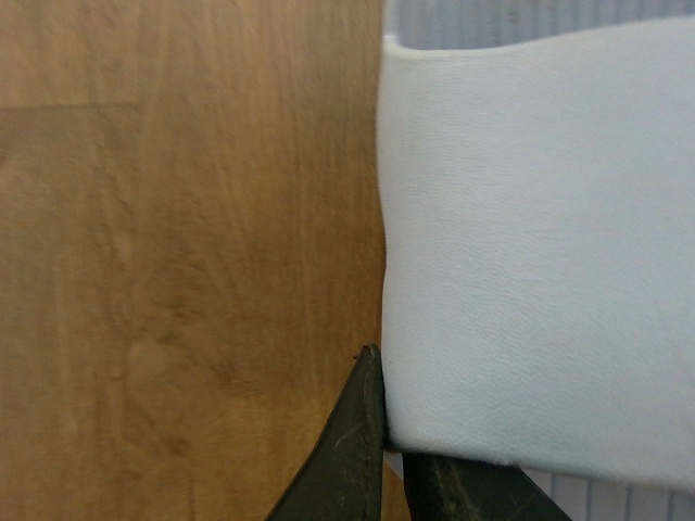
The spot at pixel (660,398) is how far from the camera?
6.1 cm
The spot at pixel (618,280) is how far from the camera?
6.3 cm
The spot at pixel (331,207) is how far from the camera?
16.2 cm
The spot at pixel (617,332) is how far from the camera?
6.1 cm
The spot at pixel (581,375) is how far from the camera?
6.1 cm
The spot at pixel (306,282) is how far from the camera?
16.4 cm
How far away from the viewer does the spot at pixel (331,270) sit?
16.2 cm
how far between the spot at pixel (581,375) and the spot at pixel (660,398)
1.2 cm
